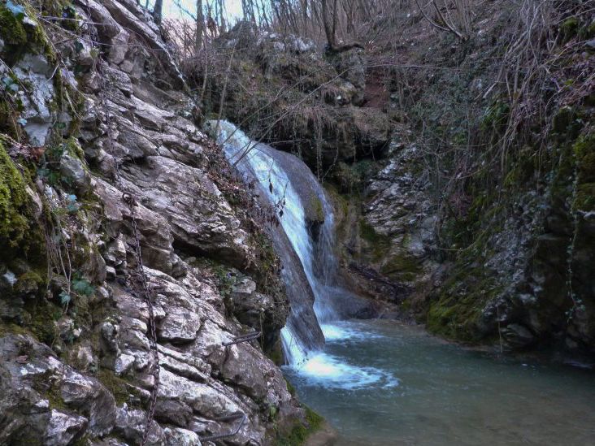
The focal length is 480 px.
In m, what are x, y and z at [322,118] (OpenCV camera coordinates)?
(0.57, -2.39, 10.91)

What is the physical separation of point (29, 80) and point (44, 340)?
4.48 ft

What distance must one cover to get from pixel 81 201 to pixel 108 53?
3774 millimetres

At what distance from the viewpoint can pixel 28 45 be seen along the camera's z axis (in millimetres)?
2488

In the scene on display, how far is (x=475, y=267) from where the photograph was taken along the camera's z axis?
25.7 feet

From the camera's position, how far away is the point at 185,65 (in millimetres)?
8625

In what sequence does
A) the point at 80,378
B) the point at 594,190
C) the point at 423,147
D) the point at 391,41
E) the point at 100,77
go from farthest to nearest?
the point at 391,41
the point at 423,147
the point at 594,190
the point at 100,77
the point at 80,378

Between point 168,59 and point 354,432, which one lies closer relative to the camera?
point 354,432

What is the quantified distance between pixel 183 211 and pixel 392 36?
30.9 feet

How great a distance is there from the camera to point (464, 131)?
9.12 m

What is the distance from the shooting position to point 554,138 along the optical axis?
594cm

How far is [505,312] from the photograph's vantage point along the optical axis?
22.6 ft

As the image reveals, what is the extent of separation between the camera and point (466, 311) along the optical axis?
7.64m

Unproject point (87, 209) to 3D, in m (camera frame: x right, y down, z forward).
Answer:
(-1.29, -0.08, 2.93)

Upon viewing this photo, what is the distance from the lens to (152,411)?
8.25ft

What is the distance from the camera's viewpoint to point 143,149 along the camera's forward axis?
4.80 meters

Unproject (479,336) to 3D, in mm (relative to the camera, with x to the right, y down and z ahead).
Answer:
(2769, 1734, 7277)

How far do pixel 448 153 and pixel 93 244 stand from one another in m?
8.63

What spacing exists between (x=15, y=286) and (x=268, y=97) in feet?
27.8

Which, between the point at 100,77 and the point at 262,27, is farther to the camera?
the point at 262,27

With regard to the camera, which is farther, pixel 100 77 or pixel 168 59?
pixel 168 59

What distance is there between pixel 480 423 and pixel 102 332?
3654mm

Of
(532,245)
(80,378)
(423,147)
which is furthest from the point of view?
(423,147)
